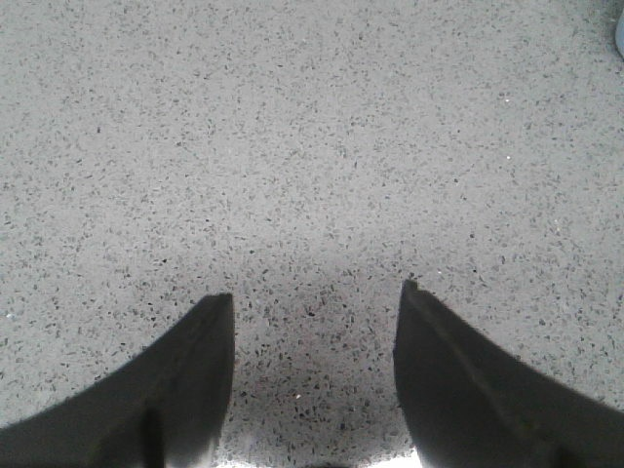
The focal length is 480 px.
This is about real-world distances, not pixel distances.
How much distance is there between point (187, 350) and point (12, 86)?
0.930 ft

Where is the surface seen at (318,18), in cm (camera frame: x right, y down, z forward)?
(0.4, -12.7, 31.3)

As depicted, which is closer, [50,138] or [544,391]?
[544,391]

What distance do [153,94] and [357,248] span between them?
156 millimetres

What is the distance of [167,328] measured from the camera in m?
0.243

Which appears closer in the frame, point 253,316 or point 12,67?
point 253,316

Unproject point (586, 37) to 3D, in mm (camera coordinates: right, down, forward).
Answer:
(174, -111, 307)

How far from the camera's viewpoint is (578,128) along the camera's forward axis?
0.284 meters

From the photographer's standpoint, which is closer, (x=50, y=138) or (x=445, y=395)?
(x=445, y=395)

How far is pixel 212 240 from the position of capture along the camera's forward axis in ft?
0.854

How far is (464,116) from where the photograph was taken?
287mm

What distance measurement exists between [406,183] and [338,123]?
0.054 m

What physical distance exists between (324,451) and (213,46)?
242mm

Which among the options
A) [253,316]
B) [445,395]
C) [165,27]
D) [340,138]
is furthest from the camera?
[165,27]

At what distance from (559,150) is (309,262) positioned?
0.522 ft

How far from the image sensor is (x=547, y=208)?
0.266m

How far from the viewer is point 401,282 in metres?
0.252

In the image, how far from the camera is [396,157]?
27.8 centimetres

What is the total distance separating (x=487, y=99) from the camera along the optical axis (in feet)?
0.956

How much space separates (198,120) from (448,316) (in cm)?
22.3

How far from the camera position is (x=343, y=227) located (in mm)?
263

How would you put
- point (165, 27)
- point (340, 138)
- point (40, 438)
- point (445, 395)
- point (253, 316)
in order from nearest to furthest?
1. point (40, 438)
2. point (445, 395)
3. point (253, 316)
4. point (340, 138)
5. point (165, 27)

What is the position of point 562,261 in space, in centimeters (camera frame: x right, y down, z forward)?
(13.2, 2.6, 25.6)
